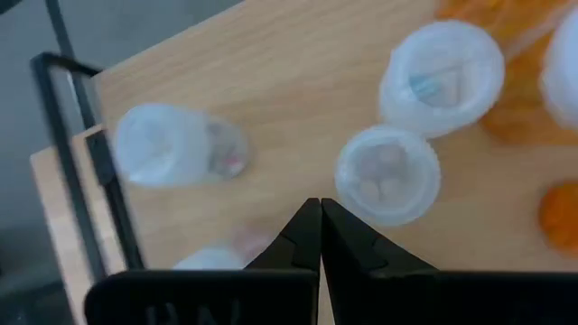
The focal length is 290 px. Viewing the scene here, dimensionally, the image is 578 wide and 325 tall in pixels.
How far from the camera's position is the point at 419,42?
92mm

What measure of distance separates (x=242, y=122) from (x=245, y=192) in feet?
0.128

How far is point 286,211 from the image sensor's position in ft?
0.519

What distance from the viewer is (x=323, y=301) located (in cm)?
15.4

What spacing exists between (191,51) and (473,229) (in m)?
0.174

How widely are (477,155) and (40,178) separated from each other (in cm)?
49.0

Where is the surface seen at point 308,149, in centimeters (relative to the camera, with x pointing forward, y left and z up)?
(15.4, -0.9, 0.8)

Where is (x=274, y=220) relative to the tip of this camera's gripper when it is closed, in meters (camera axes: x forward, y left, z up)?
(0.050, 0.020, -0.011)

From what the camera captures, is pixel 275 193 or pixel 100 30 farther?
pixel 100 30

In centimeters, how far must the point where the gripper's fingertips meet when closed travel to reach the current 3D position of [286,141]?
5.8

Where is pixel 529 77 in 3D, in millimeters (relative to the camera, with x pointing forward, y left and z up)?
(127, -105, 39)

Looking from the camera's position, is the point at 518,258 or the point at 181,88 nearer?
the point at 518,258

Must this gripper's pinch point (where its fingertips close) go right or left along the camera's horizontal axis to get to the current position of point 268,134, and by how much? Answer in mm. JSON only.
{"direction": "left", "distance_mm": 22}

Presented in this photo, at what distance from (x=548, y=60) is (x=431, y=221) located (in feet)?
0.275

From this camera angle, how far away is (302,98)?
0.502 feet

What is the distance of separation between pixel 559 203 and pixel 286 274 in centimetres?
14.4

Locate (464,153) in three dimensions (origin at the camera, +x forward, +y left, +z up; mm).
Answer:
(137, -81, 6)

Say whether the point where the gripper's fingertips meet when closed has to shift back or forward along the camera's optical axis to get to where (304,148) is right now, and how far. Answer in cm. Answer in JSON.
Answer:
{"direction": "forward", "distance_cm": 4.5}

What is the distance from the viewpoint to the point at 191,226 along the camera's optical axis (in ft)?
0.566

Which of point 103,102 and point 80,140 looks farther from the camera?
point 80,140

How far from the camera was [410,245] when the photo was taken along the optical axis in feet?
0.471

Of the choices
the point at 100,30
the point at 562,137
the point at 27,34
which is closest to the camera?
the point at 562,137

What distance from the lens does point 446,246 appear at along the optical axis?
0.139 m

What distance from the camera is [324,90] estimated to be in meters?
0.150

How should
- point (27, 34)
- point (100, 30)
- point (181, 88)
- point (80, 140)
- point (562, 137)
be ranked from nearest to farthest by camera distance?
point (562, 137)
point (181, 88)
point (80, 140)
point (100, 30)
point (27, 34)

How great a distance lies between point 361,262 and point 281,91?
0.368 feet

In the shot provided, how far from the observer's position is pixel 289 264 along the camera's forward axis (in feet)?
0.201
